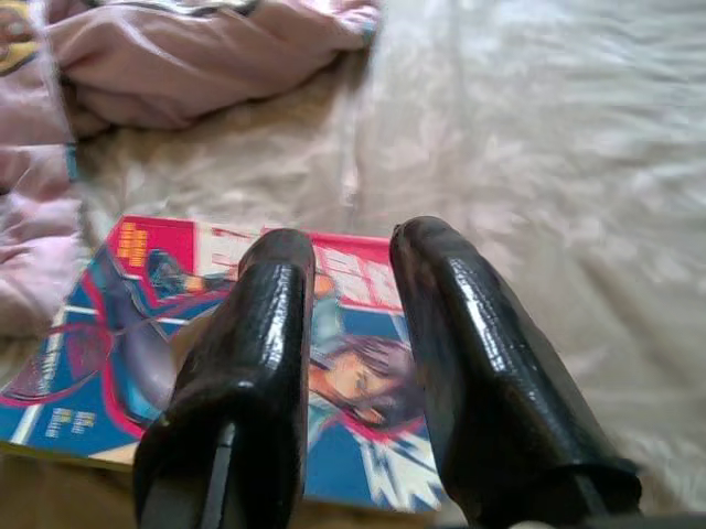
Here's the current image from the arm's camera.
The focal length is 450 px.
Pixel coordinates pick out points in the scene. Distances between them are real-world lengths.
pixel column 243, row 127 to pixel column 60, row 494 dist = 0.249 m
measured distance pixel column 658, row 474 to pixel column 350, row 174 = 0.225 m
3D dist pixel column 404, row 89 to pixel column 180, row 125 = 0.179 m
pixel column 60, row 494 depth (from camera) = 0.174 m
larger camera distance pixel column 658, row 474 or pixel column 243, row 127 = pixel column 243, row 127
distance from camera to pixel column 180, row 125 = 0.328 m
